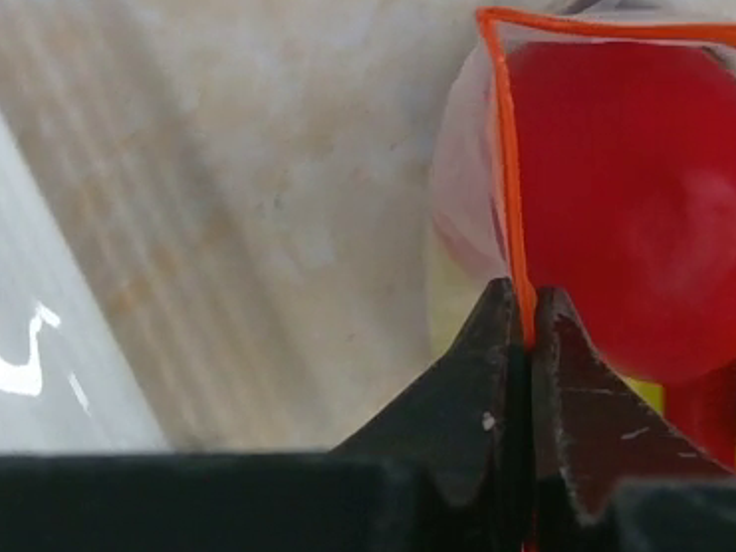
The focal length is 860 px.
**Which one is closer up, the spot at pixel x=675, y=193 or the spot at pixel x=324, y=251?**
the spot at pixel x=675, y=193

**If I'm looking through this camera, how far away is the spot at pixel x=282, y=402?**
31.4 centimetres

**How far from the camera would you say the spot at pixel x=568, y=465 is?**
7.3 centimetres

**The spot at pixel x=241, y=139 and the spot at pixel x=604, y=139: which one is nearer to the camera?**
the spot at pixel x=604, y=139

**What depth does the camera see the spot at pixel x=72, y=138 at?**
30.2 centimetres

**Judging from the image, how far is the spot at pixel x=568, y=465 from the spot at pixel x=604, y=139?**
11.1 centimetres

